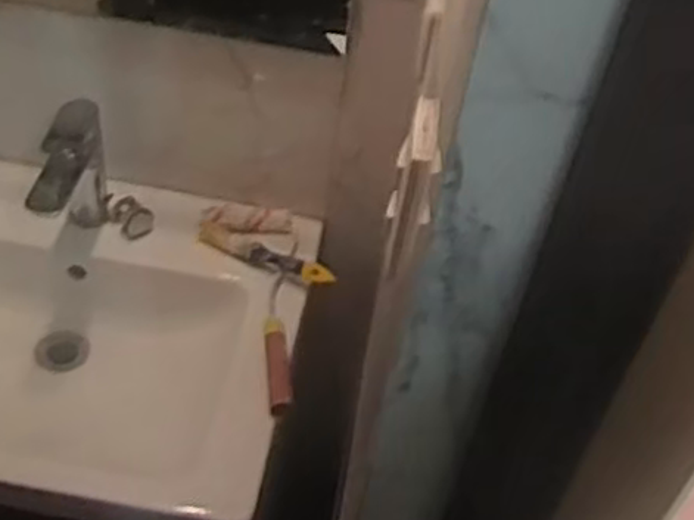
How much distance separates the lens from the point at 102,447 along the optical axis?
1.172 m

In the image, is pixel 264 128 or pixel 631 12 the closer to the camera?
pixel 631 12

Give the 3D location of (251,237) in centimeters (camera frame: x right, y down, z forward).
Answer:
(-11.6, -2.7, 118.5)

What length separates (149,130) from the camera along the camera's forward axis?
117.2cm

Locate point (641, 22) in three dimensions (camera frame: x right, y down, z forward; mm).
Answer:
(109, -88, 366)

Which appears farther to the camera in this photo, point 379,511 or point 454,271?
point 379,511

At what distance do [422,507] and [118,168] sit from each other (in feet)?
2.283

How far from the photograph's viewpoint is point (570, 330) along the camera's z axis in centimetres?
47.5

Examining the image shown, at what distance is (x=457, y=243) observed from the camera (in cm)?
46.1

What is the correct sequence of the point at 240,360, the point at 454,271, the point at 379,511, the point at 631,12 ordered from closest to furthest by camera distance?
the point at 631,12, the point at 454,271, the point at 379,511, the point at 240,360

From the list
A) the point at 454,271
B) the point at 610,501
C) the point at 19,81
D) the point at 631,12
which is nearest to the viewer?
the point at 631,12

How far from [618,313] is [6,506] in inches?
36.78

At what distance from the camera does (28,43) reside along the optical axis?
3.654ft

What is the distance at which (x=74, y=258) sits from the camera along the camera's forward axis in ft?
3.906

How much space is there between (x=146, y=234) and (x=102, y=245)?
2.22 inches

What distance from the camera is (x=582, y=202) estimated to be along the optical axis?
42.7 cm

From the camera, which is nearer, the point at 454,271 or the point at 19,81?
the point at 454,271

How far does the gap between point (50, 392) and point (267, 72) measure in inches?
18.26

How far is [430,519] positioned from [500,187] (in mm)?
279

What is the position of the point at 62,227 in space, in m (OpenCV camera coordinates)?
(-0.348, -0.040, 1.190)

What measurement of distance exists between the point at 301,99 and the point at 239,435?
38.7 cm

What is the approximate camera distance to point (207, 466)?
99.7 cm

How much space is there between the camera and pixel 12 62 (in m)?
1.133
